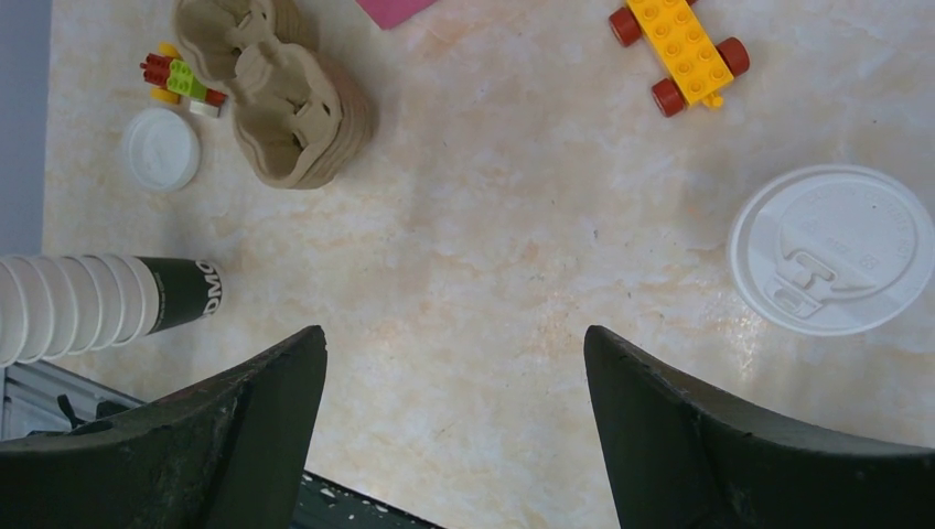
Operator: From the camera, how far is the lid at (833, 231)?
Robot: approximately 0.236 metres
Operator: Right or left: which way to slide the gripper toward the lid at (833, 231)?
Robot: right
